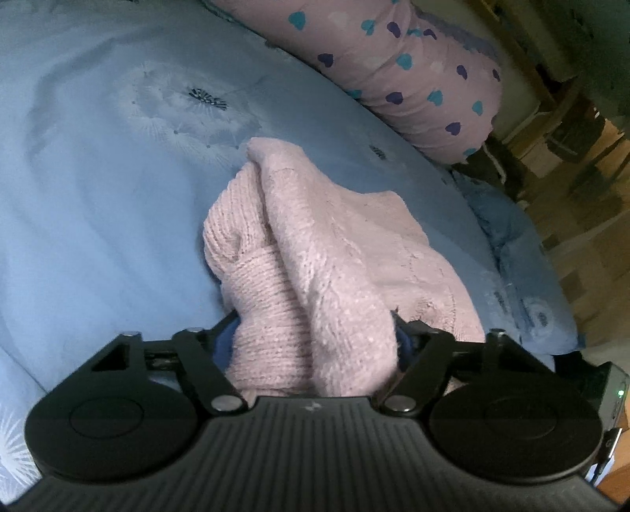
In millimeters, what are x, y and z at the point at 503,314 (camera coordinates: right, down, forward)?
(380, 133, 502)

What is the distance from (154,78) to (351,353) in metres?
0.329

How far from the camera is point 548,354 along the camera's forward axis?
594 millimetres

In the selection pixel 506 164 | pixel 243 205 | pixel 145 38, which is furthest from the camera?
pixel 506 164

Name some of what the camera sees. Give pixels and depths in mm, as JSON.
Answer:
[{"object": "blue bedsheet", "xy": [98, 205], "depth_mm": 147}, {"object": "small pink knitted sweater", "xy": [335, 252], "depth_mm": 122}]

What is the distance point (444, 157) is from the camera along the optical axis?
0.807 m

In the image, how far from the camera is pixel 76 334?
0.103m

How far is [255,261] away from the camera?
0.459 feet

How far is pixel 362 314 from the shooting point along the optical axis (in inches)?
4.09

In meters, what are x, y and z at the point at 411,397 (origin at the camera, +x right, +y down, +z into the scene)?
(0.023, 0.036, 0.063)

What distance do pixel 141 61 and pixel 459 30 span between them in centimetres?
97.7

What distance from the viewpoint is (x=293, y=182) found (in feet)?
0.489

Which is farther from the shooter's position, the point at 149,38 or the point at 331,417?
the point at 149,38

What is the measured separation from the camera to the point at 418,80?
63.4cm

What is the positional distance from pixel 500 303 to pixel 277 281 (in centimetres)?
57.6

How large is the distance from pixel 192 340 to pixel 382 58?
742 millimetres

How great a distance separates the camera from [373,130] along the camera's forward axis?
638 mm
